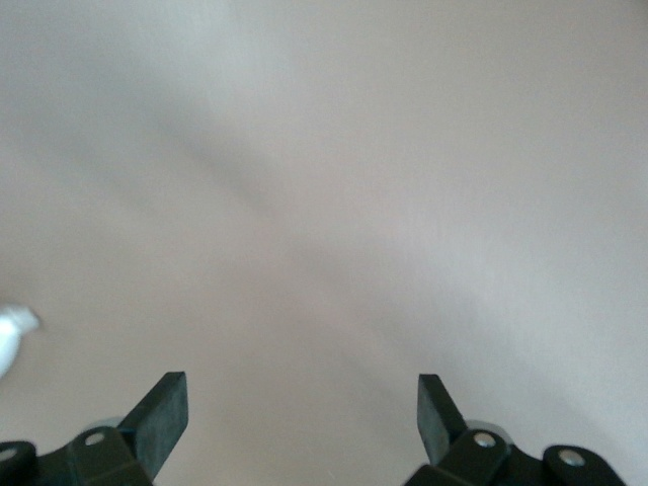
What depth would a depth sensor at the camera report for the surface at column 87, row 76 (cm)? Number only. 31.5
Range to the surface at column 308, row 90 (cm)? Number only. 32.1
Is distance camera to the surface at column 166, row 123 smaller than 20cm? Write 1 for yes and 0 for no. 0
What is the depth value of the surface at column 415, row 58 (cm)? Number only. 31.8
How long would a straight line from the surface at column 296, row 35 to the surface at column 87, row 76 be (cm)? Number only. 17.2
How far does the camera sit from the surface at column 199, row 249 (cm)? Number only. 34.7
